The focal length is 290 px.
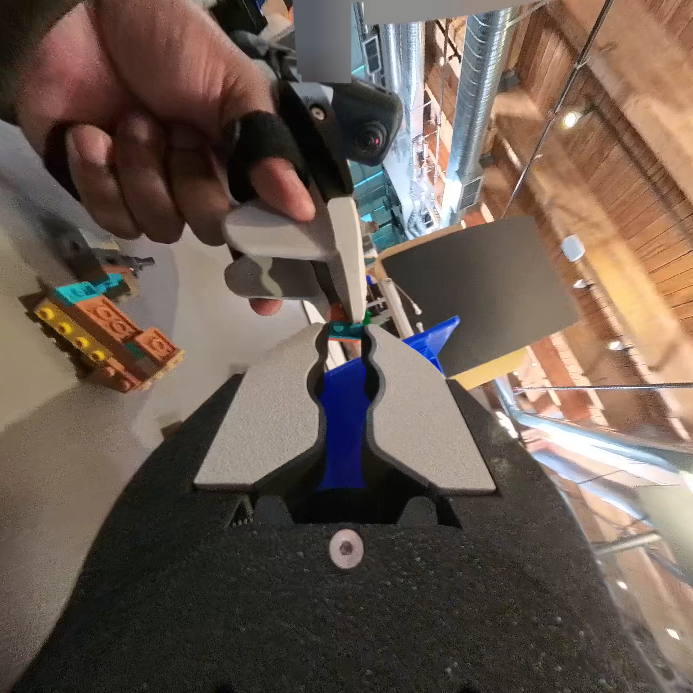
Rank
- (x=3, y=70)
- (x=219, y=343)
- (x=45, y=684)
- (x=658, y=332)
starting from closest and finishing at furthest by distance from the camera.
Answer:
(x=45, y=684), (x=3, y=70), (x=219, y=343), (x=658, y=332)

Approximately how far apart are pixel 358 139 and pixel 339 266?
0.128 meters

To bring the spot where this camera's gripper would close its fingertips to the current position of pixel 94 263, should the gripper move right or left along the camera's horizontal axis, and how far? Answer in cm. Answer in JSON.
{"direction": "left", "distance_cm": 12.4}

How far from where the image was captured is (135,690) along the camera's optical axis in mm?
36

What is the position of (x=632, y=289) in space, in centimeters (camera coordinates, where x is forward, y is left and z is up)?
(287.7, -282.7, 56.2)

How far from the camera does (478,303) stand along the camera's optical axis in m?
0.621

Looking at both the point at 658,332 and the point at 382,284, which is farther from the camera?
the point at 658,332

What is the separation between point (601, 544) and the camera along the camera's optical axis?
0.563m

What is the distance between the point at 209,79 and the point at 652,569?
7.222 m

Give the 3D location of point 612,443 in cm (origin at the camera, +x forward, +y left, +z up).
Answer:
(318.2, -290.9, -105.7)

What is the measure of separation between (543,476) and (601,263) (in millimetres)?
3970

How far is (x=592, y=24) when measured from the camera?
6.865 ft

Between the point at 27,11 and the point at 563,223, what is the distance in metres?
4.076

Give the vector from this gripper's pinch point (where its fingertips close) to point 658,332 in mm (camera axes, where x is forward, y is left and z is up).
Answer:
(2634, -2982, 124)

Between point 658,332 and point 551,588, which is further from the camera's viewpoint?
point 658,332

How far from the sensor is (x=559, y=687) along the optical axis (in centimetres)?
3.7

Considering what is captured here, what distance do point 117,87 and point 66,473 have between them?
0.515 ft

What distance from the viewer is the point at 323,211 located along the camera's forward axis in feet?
0.427

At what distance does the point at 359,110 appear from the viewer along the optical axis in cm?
18.6

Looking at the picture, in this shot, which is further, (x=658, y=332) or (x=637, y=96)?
(x=658, y=332)

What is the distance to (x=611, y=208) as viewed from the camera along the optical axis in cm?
294.8

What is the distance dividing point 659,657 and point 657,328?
591.2cm

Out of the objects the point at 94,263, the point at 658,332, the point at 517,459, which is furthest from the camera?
the point at 658,332

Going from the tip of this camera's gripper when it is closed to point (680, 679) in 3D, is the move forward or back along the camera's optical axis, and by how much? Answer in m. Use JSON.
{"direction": "forward", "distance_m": 4.259}

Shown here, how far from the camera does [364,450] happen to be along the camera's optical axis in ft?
0.260

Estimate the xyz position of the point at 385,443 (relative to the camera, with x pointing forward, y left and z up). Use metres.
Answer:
(0.073, -0.010, -0.024)

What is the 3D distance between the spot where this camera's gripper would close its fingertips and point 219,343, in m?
0.139
